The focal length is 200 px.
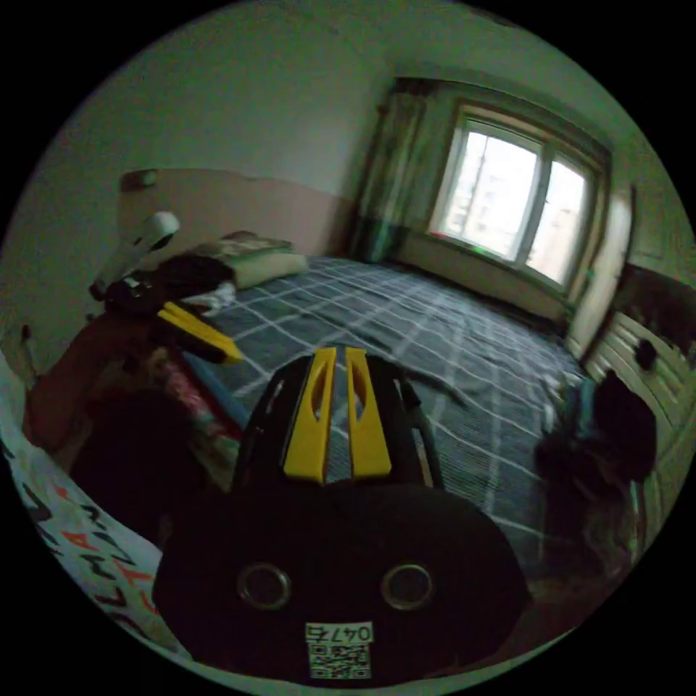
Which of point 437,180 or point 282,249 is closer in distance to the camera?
point 282,249

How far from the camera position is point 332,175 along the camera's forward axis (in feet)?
4.58

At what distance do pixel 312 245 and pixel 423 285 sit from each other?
1.06 meters

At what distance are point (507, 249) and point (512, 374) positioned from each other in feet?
5.99

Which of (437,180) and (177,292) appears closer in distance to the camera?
(177,292)

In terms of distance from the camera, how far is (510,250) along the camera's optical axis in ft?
5.44

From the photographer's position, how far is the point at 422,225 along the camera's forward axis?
1824 mm

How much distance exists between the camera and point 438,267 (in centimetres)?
192.5

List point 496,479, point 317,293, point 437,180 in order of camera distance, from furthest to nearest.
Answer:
point 437,180, point 317,293, point 496,479

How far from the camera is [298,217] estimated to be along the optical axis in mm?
1423

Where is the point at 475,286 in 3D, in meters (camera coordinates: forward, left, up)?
(1.817, -1.295, 0.678)

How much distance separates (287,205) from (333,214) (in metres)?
0.56

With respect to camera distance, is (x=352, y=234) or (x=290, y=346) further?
(x=352, y=234)

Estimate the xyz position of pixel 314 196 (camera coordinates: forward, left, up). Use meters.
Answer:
(1.411, 0.302, 1.310)

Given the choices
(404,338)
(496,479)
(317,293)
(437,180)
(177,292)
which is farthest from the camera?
(437,180)

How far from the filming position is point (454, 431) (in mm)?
467

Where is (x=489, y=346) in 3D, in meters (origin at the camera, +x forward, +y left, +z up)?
(0.941, -0.741, 0.033)

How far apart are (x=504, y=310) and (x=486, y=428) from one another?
1786 millimetres

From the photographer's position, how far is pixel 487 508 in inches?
11.77

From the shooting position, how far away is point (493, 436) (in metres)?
0.47

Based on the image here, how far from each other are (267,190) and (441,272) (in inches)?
70.21

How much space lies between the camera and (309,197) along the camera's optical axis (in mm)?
1381

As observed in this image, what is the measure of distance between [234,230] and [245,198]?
0.23m
